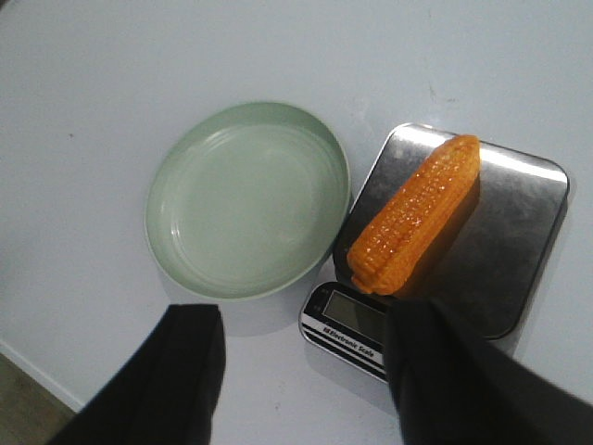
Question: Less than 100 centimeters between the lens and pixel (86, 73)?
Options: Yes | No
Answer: Yes

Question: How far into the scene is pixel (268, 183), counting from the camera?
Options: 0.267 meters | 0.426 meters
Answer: 0.426 meters

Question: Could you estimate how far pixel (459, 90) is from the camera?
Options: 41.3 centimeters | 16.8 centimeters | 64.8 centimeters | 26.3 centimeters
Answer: 41.3 centimeters

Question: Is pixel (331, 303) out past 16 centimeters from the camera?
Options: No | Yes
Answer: Yes

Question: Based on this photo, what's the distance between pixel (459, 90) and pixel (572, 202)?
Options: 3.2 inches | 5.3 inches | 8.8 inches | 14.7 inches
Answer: 5.3 inches

